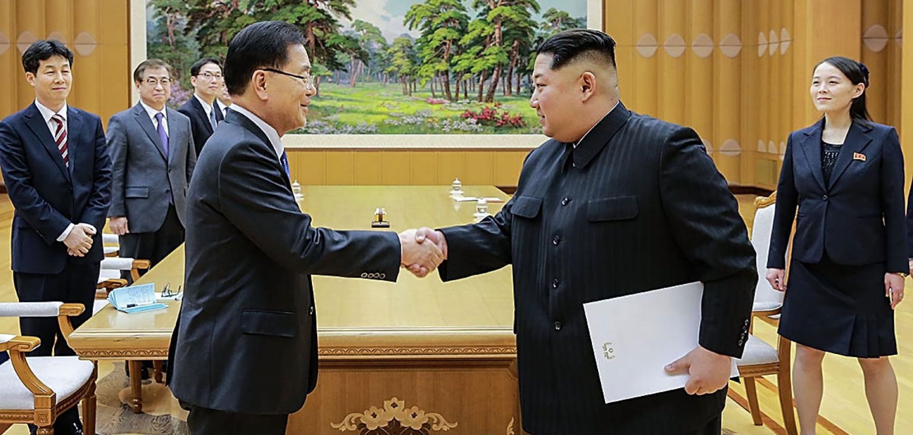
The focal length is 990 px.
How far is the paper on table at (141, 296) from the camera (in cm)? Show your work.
Edges: (108, 297), (167, 306)
Physical size ≈ 19.7 cm
Size in pixels = √((167 − 108)² + (306 − 297)²) = 60 px
Distance from the camera = focal length × physical size / size in pixels = 990 × 19.7 / 60 = 325.1 cm
